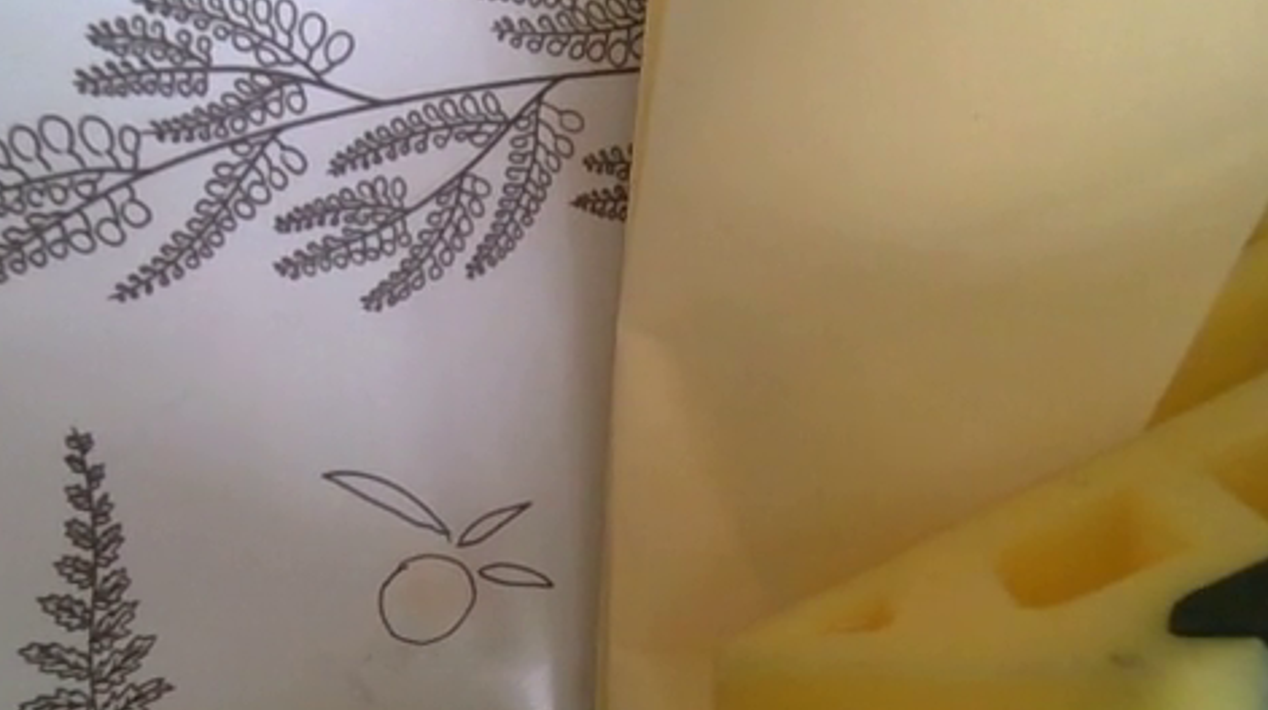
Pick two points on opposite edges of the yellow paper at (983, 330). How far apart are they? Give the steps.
Actual size: about 4.5 cm
Endpoints: (623, 298), (1186, 349)
Apparent size = sqrt((1186 - 623)^2 + (349 - 298)^2) = 565 px
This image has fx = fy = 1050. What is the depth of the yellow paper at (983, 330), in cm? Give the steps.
Depth = focal length * actual size / apparent size = 1050 * 4.5 / 565 = 8.4 cm
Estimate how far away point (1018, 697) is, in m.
0.061
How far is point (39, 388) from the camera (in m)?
0.076
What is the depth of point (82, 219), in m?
0.076
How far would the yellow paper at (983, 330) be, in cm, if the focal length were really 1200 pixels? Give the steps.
Depth = focal length * actual size / apparent size = 1200 * 4.5 / 565 = 9.6 cm
